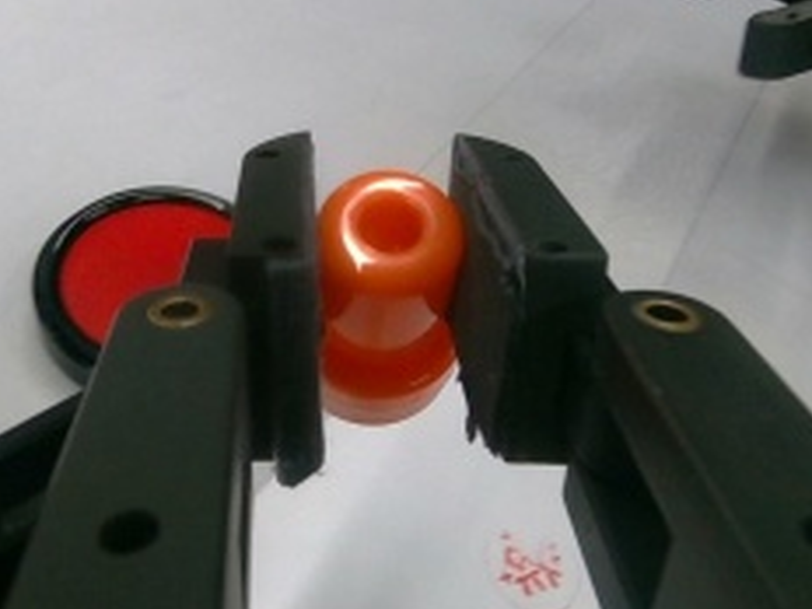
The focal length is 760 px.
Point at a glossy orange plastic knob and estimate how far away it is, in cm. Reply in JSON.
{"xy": [386, 218], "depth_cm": 10.3}
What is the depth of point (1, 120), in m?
0.246
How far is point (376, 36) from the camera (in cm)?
32.7
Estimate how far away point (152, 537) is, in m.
0.054
